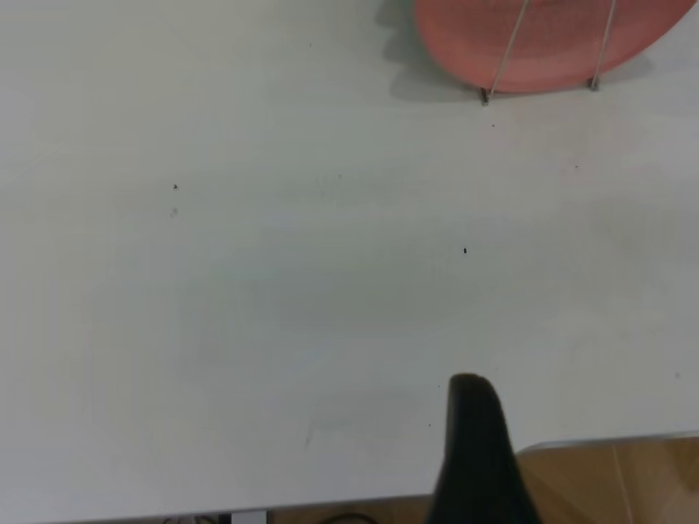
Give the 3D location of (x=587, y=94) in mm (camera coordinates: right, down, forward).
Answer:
(175, -134, 512)

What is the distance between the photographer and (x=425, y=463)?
0.405 metres

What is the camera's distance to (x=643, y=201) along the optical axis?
18.59 inches

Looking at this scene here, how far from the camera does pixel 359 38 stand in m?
0.547

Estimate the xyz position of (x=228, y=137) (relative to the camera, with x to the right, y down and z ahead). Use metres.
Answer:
(-0.098, -0.102, 0.513)

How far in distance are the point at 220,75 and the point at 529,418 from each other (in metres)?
0.350

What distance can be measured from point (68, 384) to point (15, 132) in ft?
0.707

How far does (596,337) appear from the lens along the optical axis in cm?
43.3

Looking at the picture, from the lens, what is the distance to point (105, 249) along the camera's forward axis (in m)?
0.478

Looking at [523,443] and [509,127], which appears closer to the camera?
[523,443]

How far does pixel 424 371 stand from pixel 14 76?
1.338 feet

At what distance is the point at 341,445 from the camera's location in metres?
0.412

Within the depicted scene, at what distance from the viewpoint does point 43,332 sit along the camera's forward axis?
0.453 metres

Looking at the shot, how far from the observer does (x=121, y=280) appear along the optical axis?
467mm

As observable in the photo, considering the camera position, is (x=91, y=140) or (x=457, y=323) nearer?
(x=457, y=323)

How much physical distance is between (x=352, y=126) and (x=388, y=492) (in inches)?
10.57

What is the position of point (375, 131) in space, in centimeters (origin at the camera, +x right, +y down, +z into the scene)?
(1.4, -10.6, 50.9)

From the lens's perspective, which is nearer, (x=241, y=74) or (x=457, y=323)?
(x=457, y=323)

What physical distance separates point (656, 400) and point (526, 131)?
0.211 meters

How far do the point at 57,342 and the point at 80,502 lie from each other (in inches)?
4.22

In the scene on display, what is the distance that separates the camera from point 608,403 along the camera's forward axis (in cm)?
41.5
